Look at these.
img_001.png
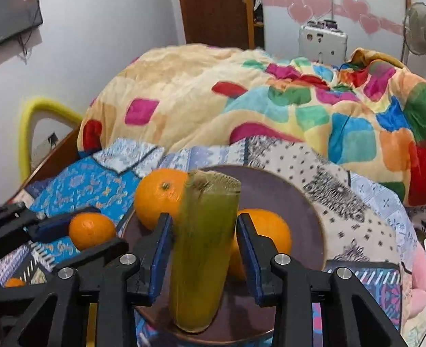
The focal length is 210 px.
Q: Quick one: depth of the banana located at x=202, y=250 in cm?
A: Around 10.7 centimetres
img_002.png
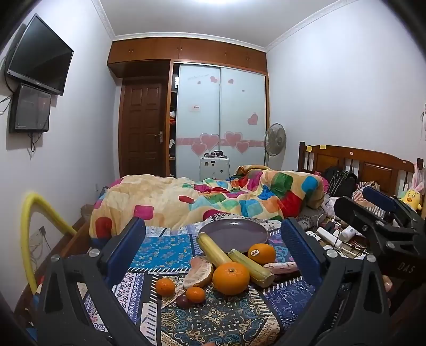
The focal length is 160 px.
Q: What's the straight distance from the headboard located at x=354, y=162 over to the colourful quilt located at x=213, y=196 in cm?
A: Around 130.1 centimetres
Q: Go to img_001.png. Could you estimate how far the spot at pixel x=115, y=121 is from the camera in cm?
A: Around 54.3 centimetres
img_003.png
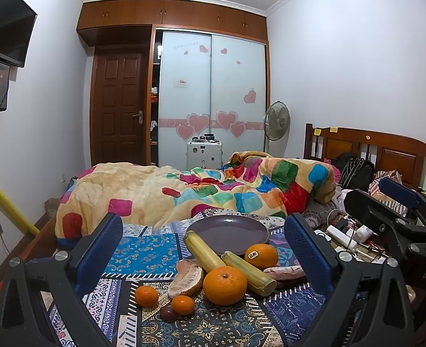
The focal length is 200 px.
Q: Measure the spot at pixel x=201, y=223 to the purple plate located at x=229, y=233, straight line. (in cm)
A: Around 8.0 centimetres
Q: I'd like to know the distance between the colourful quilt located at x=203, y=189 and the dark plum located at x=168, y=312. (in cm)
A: Around 72.9 centimetres
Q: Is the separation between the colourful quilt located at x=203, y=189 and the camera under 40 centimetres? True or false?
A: False
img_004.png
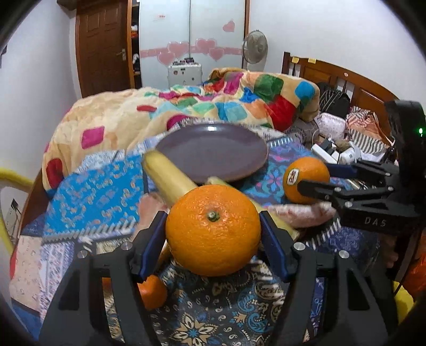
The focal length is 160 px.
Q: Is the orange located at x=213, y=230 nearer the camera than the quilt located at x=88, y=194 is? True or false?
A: True
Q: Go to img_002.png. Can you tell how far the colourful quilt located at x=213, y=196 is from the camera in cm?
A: Around 92.5 centimetres
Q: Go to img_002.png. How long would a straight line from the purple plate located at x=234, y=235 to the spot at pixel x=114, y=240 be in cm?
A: Around 42.4 centimetres
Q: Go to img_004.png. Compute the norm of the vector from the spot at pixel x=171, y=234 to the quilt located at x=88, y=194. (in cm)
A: Around 21.1 centimetres
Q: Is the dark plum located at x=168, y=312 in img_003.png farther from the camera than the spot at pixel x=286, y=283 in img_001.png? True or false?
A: True
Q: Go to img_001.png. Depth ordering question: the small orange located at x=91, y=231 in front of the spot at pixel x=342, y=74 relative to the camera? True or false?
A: True
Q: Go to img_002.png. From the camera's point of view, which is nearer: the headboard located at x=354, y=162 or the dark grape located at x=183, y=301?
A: The dark grape
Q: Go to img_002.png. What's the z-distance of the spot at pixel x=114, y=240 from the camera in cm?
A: Around 7.8 centimetres
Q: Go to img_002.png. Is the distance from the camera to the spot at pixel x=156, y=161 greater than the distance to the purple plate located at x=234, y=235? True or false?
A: True
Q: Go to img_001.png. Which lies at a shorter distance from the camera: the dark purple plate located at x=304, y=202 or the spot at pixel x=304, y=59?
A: The dark purple plate located at x=304, y=202
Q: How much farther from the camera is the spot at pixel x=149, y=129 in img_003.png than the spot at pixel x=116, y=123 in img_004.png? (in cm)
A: 161.5 centimetres
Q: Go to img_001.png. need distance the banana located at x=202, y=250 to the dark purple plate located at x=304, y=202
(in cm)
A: Around 13.9 centimetres
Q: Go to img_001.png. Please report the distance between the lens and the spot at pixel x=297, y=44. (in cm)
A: Around 147.6 centimetres
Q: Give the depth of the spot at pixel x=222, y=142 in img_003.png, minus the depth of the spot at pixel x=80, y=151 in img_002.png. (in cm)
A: 100.4 centimetres
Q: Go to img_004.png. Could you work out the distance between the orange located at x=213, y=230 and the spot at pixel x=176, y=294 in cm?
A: Around 9.0 centimetres
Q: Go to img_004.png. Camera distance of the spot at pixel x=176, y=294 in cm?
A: Around 11.4 centimetres
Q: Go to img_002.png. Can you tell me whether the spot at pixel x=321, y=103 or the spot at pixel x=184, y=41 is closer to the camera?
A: The spot at pixel x=321, y=103
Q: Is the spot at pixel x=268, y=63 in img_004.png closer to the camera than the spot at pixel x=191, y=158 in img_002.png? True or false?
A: True
